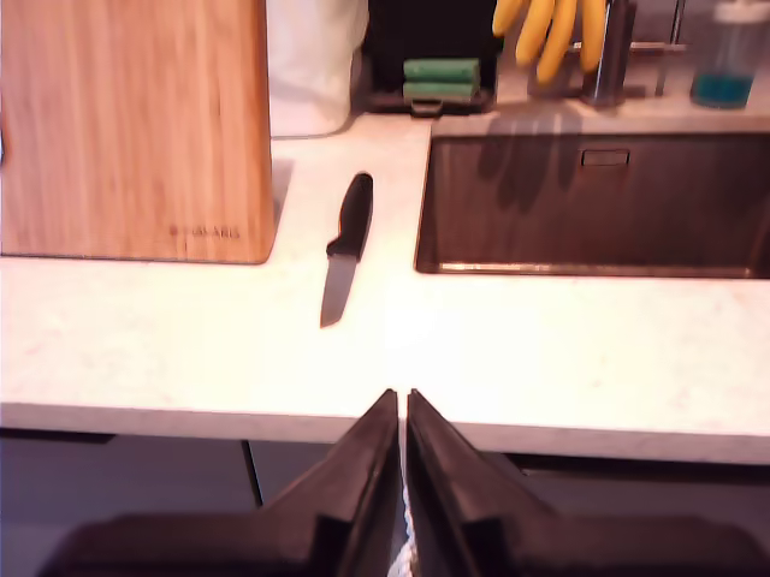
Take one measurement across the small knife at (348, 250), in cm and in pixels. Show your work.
Real span ~ 2.5 cm
Opposite edges: (327, 244), (361, 255)
Span in the image = sqrt((361 - 327)**2 + (255 - 244)**2) = 36 px
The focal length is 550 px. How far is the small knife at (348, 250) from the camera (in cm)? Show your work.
Distance from the camera = focal length * real span / span in the image = 550 * 2.5 / 36 = 38.2 cm
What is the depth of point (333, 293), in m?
0.338
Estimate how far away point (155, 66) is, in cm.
34.8
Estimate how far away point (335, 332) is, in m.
0.303
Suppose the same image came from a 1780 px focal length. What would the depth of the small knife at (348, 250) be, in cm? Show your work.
Distance from the camera = focal length * real span / span in the image = 1780 * 2.5 / 36 = 123.6 cm
